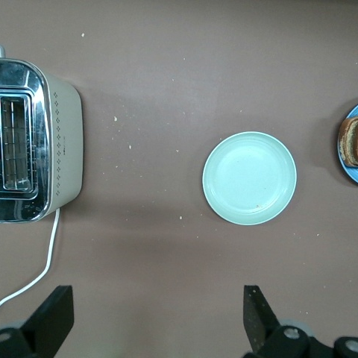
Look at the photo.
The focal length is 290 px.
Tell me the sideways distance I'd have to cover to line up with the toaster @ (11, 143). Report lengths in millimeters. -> Just about 246 millimeters left.
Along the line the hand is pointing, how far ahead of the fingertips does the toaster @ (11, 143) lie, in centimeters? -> 28.7 centimeters forward.
